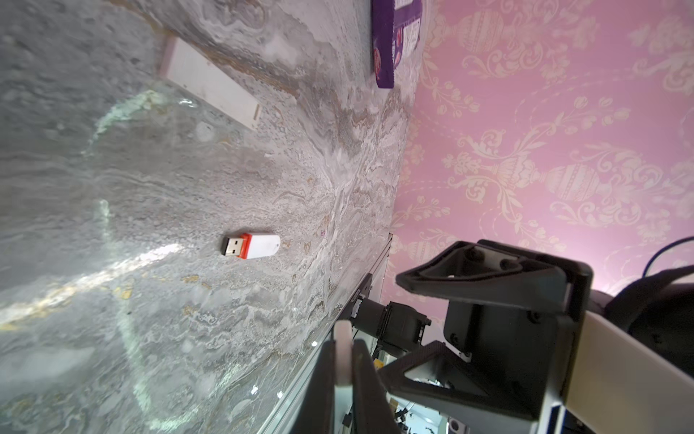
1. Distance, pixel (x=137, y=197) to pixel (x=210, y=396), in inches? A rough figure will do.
6
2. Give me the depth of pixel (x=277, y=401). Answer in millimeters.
306
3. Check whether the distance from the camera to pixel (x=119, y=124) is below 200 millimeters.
yes
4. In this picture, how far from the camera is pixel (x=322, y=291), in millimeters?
351
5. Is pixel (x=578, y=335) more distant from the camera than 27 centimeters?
no
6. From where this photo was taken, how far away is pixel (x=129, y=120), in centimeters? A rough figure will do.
10
